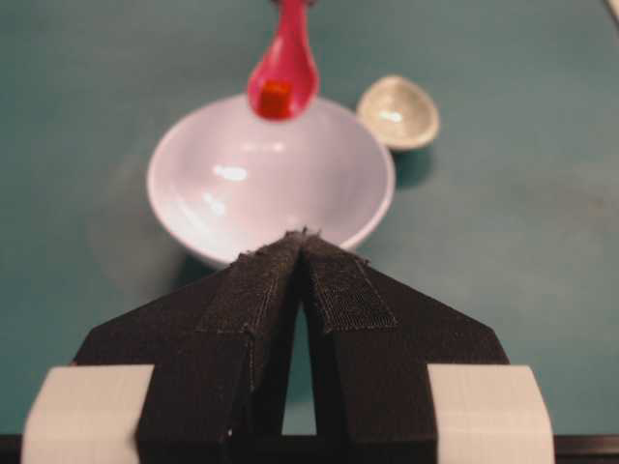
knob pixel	Not visible
